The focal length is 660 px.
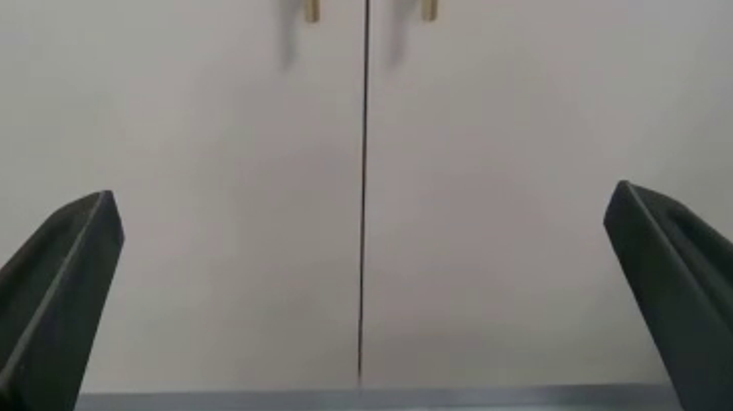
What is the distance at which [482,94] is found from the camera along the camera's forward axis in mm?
546

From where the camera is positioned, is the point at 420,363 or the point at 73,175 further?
the point at 420,363

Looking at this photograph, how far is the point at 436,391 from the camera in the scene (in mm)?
859

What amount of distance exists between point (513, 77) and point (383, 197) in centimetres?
15.3

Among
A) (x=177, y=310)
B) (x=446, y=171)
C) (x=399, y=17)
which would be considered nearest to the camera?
(x=399, y=17)

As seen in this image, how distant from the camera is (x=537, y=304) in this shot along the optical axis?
703mm

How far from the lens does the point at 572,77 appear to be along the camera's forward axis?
54.2 cm

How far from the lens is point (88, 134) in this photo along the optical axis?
540mm

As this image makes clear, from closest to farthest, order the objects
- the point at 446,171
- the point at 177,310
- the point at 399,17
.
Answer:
the point at 399,17 → the point at 446,171 → the point at 177,310

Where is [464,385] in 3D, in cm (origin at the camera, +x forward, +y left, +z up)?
(78.0, -11.6, -21.5)

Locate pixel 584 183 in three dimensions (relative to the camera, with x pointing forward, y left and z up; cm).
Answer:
(60.7, -19.4, 1.9)

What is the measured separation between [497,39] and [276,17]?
169mm

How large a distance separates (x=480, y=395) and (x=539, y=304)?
22.6 centimetres

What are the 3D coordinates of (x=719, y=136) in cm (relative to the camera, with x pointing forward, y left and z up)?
(58.5, -30.1, 5.8)

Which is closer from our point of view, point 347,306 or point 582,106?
point 582,106

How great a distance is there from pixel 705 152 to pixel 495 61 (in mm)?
216

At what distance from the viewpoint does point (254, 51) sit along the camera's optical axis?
0.510 m

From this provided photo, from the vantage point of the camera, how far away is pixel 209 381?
74.7cm

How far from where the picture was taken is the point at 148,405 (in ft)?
2.814

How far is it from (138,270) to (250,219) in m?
0.130

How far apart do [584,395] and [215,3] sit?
0.697 m

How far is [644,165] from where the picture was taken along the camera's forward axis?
1.961ft

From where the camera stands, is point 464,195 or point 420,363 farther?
point 420,363
